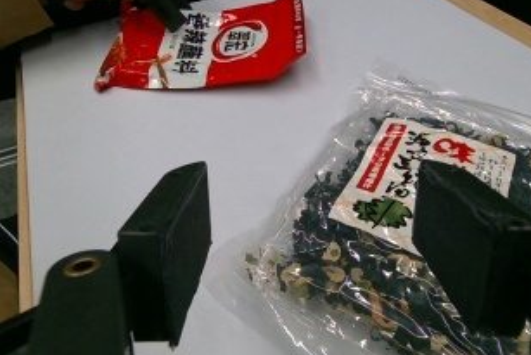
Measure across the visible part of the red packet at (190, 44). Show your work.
Physical span ≈ 20.9 cm
Endpoints: (105, 57), (304, 29)
Apparent span = √((304 − 105)² + (57 − 29)²) = 201 px
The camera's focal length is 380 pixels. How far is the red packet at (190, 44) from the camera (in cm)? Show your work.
Depth = focal length × physical span / apparent span = 380 × 20.9 / 201 = 39.5 cm
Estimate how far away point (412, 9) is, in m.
0.470
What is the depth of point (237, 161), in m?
0.308
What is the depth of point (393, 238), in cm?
22.6
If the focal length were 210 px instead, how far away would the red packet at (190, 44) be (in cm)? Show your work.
Depth = focal length × physical span / apparent span = 210 × 20.9 / 201 = 21.8 cm
